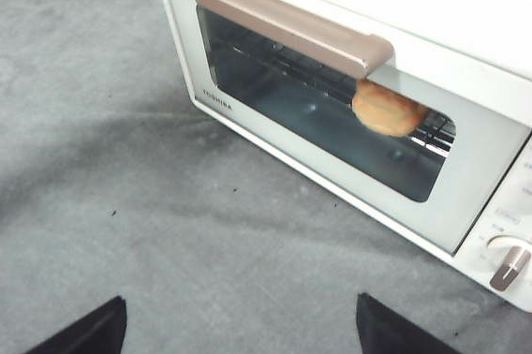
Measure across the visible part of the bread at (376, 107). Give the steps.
Real size ≈ 4.9 cm
Endpoints: (354, 97), (416, 126)
Size in pixels = √((416 − 354)² + (126 − 97)²) = 68 px
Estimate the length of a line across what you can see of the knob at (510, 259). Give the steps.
Real size ≈ 2.8 cm
Endpoints: (510, 237), (510, 283)
Size in pixels = 283 − 237 = 46 px
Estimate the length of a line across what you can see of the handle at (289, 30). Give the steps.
Real size ≈ 2.5 cm
Endpoints: (284, 45), (298, 8)
Size in pixels = √((298 − 284)² + (45 − 8)²) = 40 px
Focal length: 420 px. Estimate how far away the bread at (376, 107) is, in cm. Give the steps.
Depth = focal length × real size / size in pixels = 420 × 4.9 / 68 = 30.3 cm
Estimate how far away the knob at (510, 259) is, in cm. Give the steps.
Depth = focal length × real size / size in pixels = 420 × 2.8 / 46 = 25.6 cm
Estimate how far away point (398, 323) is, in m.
0.10
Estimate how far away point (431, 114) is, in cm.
29.2
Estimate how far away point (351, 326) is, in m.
0.34
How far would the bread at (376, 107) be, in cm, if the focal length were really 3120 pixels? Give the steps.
Depth = focal length × real size / size in pixels = 3120 × 4.9 / 68 = 224.8 cm
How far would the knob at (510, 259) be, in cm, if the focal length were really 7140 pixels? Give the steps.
Depth = focal length × real size / size in pixels = 7140 × 2.8 / 46 = 434.6 cm
